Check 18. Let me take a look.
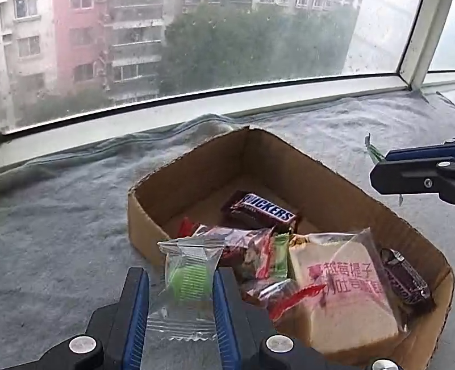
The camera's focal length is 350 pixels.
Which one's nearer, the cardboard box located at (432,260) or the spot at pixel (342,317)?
The spot at pixel (342,317).
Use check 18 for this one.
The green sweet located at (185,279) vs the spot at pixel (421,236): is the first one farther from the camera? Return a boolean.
False
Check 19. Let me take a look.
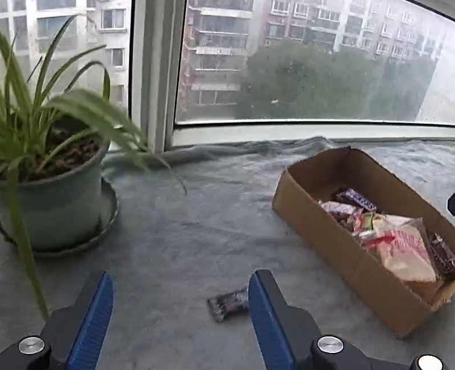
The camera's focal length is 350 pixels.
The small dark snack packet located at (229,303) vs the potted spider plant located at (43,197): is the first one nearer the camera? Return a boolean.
False
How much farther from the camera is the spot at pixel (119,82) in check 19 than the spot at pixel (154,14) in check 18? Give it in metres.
0.111 metres.
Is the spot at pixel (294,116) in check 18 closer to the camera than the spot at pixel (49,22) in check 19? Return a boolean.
False
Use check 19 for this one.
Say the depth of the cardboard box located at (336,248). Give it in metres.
0.387 metres.
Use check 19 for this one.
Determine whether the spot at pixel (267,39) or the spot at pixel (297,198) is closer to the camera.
The spot at pixel (297,198).
